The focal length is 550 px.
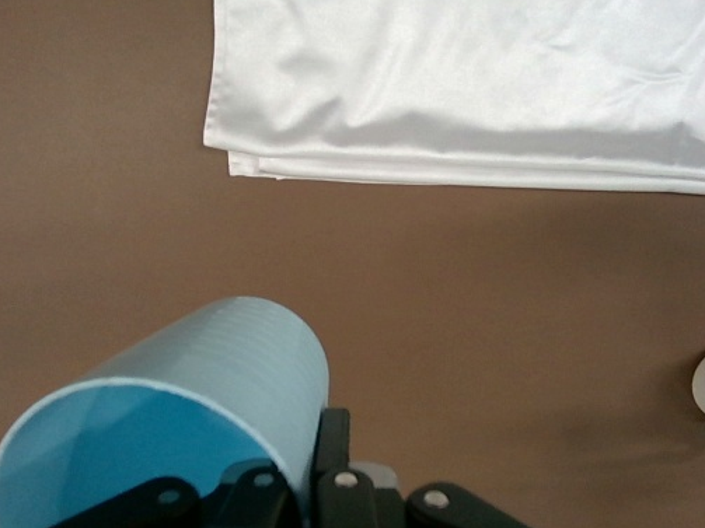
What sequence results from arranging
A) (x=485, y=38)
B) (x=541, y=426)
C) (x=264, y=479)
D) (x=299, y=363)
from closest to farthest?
(x=264, y=479) < (x=299, y=363) < (x=485, y=38) < (x=541, y=426)

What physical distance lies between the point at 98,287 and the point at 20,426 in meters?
0.470

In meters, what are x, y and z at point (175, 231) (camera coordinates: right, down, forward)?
(-0.174, -0.032, 0.535)

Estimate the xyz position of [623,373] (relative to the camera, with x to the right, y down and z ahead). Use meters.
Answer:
(0.279, 0.112, 0.560)

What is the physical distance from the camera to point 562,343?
55.3 cm

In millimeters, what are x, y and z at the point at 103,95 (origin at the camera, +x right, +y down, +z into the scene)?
(-235, -158, 504)

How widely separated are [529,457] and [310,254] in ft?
1.054

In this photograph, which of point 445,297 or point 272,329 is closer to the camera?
point 272,329

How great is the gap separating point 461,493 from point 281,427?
4.1 centimetres

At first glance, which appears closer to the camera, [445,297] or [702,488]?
[445,297]

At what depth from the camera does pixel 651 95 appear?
48.8 cm

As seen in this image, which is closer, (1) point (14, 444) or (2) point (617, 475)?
(1) point (14, 444)

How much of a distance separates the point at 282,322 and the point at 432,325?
40.9 cm

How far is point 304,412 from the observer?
0.441ft

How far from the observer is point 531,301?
1.780 ft

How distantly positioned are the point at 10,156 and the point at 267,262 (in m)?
0.269

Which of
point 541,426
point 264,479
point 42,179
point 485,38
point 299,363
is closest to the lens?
point 264,479

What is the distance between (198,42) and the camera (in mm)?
489

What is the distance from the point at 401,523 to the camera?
0.111m

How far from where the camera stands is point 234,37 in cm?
48.5

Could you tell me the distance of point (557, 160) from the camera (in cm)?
50.1

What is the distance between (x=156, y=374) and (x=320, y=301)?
17.29 inches

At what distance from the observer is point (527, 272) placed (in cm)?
53.5
